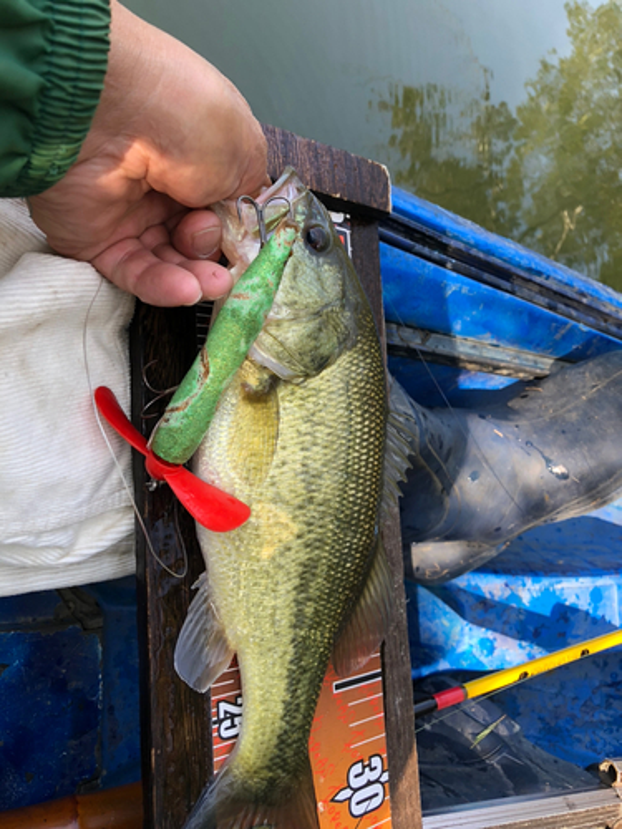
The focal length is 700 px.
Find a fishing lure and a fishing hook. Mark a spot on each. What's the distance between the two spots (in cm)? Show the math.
Fishing lure: at (208, 390), depth ≈ 27.8 cm
Fishing hook: at (261, 213), depth ≈ 30.2 cm
Difference in the image plane ≈ 7.9 cm
Depth difference = 30.2 - 27.8 = 2.4 cm
Straight-line distance = √(difference in the image plane² + depth difference²) = √(7.9² + 2.4²) = 8.3 cm
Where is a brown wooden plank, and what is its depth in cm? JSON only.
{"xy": [330, 173], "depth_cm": 38.8}
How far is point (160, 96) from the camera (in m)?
0.275
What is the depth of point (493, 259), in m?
0.526
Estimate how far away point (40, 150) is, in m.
0.246
